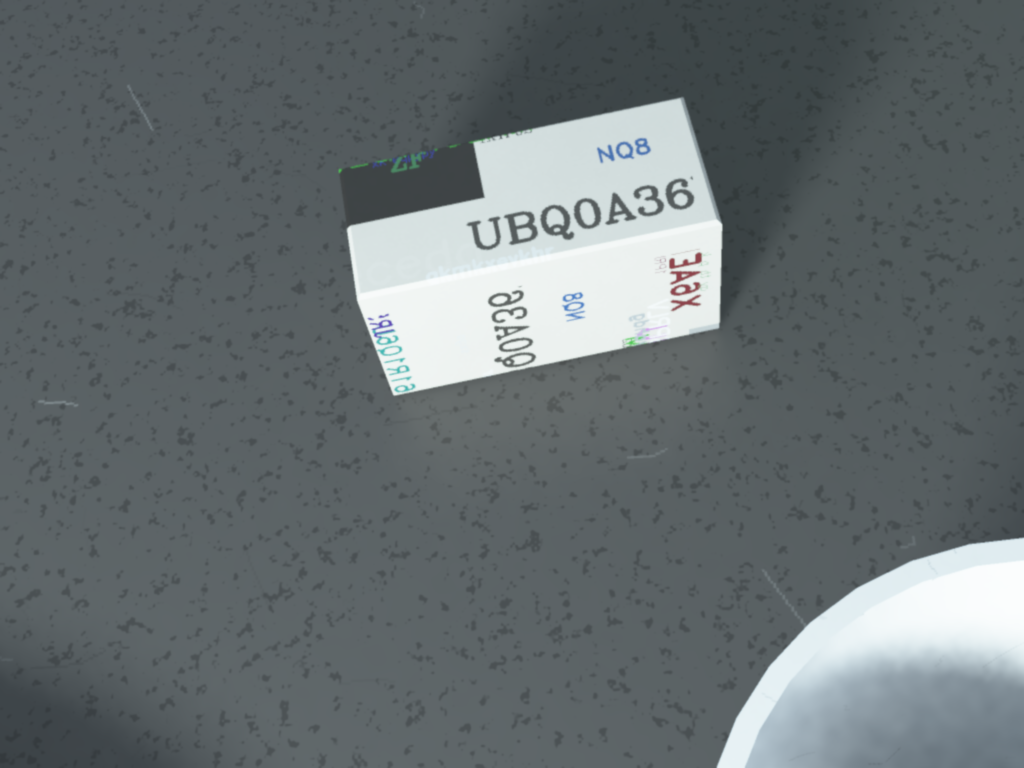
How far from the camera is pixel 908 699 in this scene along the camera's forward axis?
8.23 inches

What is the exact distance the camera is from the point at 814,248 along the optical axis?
12.36 inches

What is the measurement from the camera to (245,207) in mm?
337

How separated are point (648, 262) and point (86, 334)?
0.130m

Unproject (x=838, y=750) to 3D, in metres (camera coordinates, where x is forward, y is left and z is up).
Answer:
(0.210, -0.047, -0.053)

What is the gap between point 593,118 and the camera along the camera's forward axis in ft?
0.944

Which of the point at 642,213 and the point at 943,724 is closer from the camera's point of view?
the point at 943,724

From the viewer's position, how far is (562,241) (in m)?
0.274

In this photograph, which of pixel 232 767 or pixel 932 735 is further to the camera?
pixel 232 767

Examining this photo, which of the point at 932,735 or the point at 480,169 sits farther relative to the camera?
the point at 480,169

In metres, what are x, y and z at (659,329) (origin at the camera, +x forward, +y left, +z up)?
(0.303, -0.031, 0.011)

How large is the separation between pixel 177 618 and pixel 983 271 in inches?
7.15

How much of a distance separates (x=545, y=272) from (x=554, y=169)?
2.1cm

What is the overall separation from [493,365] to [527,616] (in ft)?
0.178

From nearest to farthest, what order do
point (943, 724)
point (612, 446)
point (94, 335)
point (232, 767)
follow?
point (943, 724) < point (232, 767) < point (612, 446) < point (94, 335)

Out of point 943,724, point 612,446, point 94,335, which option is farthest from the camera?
point 94,335

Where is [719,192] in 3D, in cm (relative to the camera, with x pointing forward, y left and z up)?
(32.4, -4.6, 4.3)

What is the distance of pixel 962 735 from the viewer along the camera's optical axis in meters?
0.223

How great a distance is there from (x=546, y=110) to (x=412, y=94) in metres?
0.033

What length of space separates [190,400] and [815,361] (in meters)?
0.133

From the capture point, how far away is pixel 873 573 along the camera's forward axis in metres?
0.277

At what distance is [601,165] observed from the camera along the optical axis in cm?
28.2

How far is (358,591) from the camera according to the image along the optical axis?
287mm
